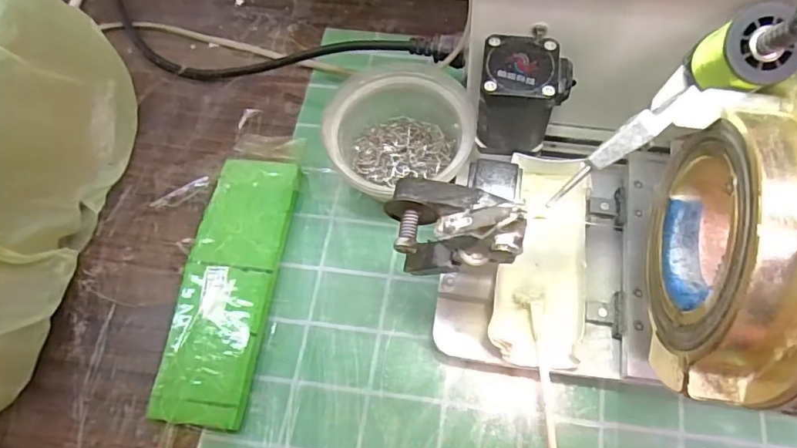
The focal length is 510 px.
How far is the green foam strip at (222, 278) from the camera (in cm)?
34.3
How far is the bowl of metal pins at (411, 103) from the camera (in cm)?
36.5
